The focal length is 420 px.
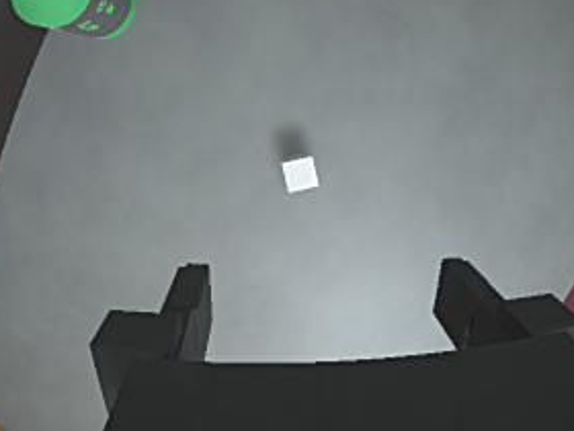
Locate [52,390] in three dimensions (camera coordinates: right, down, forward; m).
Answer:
(-0.294, 0.233, 0.455)

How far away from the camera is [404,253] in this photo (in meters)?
0.404

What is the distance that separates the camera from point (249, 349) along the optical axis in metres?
0.433

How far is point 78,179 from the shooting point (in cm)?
37.5

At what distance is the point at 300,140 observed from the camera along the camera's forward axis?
36.9 cm

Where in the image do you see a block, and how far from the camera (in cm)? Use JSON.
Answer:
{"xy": [300, 171], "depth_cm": 35.2}

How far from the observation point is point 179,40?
34.0 centimetres

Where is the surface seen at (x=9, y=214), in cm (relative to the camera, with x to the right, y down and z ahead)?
(-29.4, 0.6, 38.5)

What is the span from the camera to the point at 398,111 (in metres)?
0.364

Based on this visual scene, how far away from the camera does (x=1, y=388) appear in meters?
0.459

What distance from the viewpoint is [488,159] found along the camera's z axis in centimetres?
37.8
